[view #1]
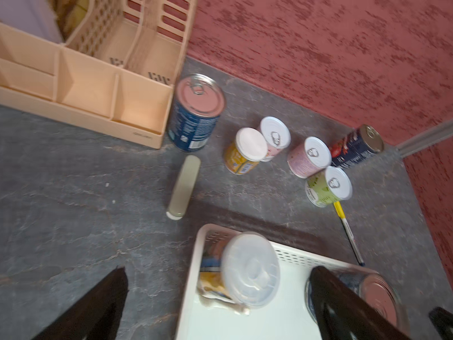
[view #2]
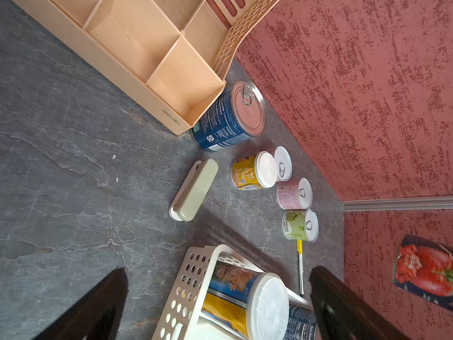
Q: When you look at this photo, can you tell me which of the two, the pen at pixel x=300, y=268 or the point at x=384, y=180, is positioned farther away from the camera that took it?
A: The point at x=384, y=180
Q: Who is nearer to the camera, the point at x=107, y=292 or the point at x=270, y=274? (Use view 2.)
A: The point at x=107, y=292
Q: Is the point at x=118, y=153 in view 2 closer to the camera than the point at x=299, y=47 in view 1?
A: Yes
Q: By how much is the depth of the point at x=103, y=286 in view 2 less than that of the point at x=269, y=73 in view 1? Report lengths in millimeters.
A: 486 millimetres
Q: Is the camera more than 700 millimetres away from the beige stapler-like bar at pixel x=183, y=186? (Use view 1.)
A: No
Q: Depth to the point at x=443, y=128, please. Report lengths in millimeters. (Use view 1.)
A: ~668 millimetres
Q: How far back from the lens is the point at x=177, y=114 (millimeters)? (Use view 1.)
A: ~311 millimetres
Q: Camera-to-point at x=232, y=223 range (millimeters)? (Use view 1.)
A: ~364 millimetres
